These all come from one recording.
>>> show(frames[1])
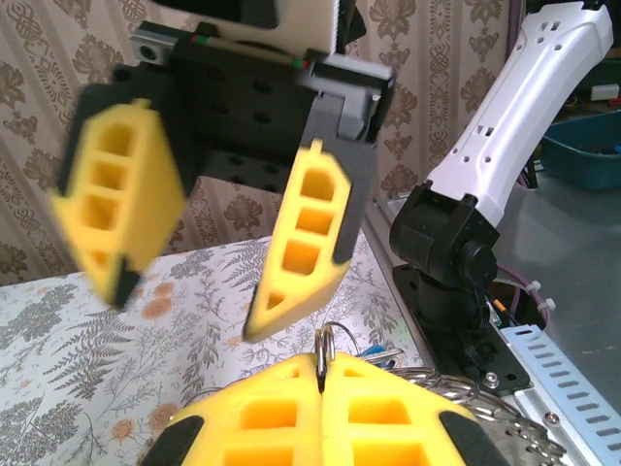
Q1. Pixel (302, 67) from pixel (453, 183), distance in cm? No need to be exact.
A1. roughly 23 cm

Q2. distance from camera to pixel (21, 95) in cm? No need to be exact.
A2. roughly 53 cm

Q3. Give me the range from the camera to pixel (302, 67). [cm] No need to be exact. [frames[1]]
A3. roughly 13 cm

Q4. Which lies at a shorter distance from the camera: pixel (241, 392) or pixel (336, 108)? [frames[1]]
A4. pixel (241, 392)

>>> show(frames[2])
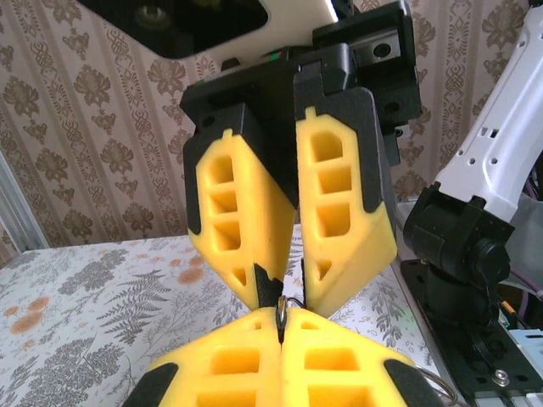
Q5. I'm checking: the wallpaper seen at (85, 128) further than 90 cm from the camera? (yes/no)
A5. no

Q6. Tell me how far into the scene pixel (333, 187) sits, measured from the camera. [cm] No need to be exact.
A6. roughly 11 cm

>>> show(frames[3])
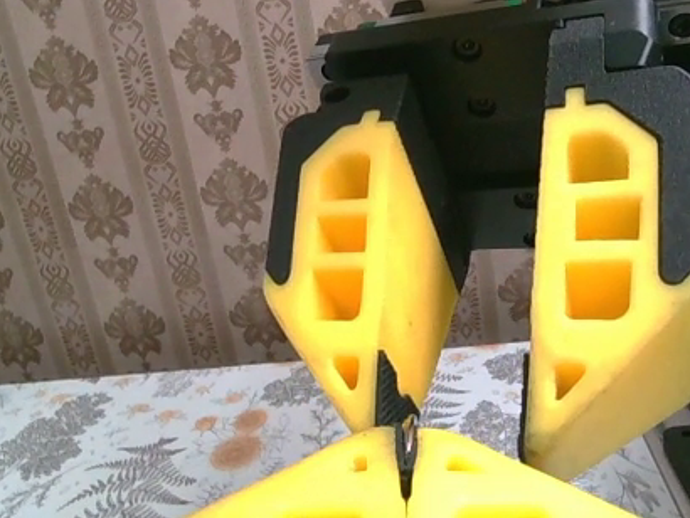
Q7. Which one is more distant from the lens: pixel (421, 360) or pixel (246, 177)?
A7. pixel (246, 177)

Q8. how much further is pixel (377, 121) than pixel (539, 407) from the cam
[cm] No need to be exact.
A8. roughly 3 cm

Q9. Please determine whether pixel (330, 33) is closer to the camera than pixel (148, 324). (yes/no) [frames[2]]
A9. yes

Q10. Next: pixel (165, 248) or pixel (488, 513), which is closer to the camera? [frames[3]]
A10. pixel (488, 513)

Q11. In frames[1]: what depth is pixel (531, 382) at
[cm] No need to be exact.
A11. roughly 34 cm

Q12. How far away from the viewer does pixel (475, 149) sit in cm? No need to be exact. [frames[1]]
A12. roughly 33 cm

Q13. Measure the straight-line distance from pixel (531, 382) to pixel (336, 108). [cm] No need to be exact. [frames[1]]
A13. roughly 33 cm

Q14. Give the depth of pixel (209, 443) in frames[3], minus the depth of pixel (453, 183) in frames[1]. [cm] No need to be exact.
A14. 22 cm

